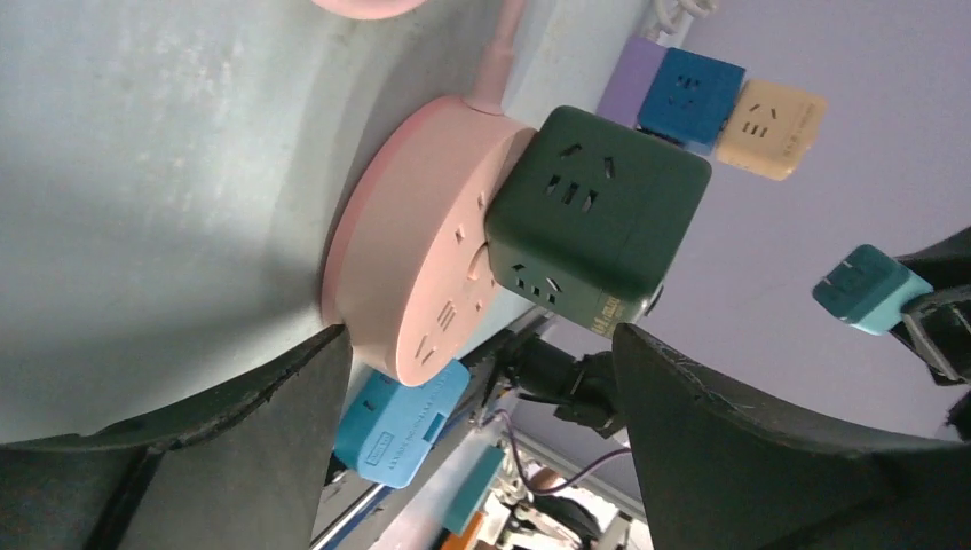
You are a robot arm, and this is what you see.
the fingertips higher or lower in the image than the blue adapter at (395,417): higher
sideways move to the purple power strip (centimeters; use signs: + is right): 12.1
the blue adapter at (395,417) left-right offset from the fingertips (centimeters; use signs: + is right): -3.8
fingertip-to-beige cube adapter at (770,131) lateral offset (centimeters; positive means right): 20.9
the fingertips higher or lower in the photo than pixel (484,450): higher
